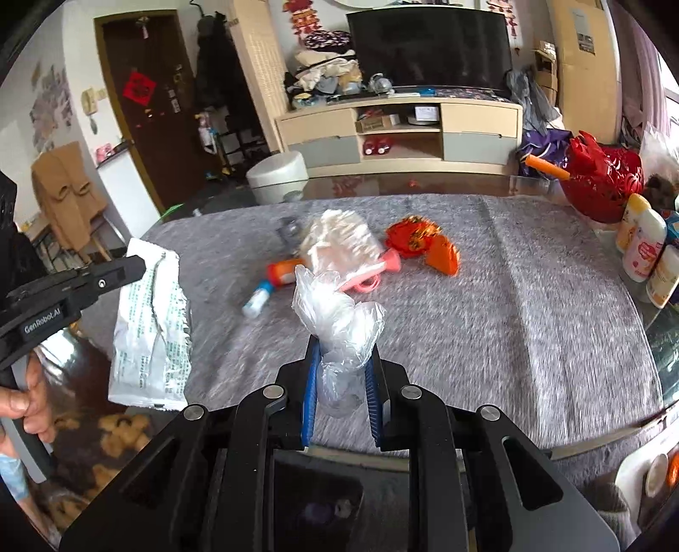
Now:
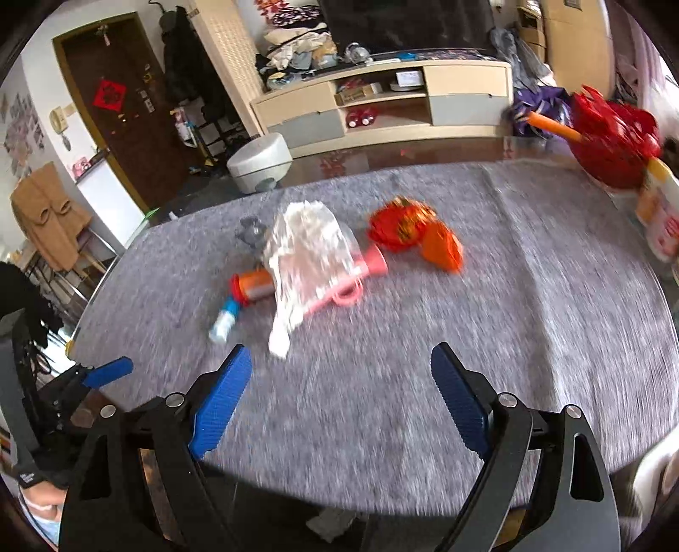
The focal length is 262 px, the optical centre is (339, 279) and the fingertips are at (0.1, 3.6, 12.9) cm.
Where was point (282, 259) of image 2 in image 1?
[319, 250]
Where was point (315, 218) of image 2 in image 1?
[348, 221]
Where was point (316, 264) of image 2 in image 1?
[348, 255]
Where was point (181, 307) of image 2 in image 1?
[212, 288]
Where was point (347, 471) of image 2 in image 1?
[361, 422]
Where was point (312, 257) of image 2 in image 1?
[345, 251]
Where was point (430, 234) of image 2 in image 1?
[435, 245]
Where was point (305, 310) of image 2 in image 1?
[336, 289]
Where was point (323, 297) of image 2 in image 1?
[349, 282]
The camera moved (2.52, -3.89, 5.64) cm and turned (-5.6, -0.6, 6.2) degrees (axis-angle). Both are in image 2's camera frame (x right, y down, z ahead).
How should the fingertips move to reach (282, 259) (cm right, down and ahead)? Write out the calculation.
In image 1: (319, 250)
Lens distortion: small
With the camera's turn undone = (319, 250) rotated by (5.6, 0.6, -6.2) degrees = (317, 226)
Parallax in x = 317 - 282 = 35 px
Pixels from centre = 317 - 339 = -22 px
Depth = (focal length * move right - pixels from centre * move ahead) / parallax = (262 * 2.52 - (-22) * 5.64) / 35 = (660.24 - (-124.08)) / 35 = 784.32 / 35 = 22.4 cm
Right of the camera = (x - centre x) * depth / focal length = (282 - 339) * 22.4 / 262 = -4.9 cm
Down from the camera = (y - centre y) * depth / focal length = (259 - 279) * 22.4 / 262 = -1.7 cm
Offset = (right, down, depth) - fingertips = (-4.9, -1.7, 22.4) - (0.1, 3.6, 12.9) = (-5.0, -5.3, 9.5) cm
Would the fingertips close on that exact spot? no
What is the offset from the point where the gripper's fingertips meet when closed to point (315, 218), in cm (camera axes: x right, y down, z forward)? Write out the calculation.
In image 1: (348, 221)
Lens distortion: small
With the camera's turn undone = (348, 221) rotated by (5.6, 0.6, -6.2) degrees = (343, 193)
Parallax in x = 343 - 315 = 28 px
Pixels from centre = 343 - 339 = 4 px
Depth = (focal length * move right - pixels from centre * move ahead) / parallax = (262 * 2.52 - 4 * 5.64) / 28 = (660.24 - 22.56) / 28 = 637.68 / 28 = 22.8 cm
Right of the camera ~ -2.1 cm
Down from the camera ~ -5.5 cm
Offset = (right, down, depth) - fingertips = (-2.1, -5.5, 22.8) - (0.1, 3.6, 12.9) = (-2.2, -9.1, 9.9) cm
Would the fingertips close on that exact spot? no
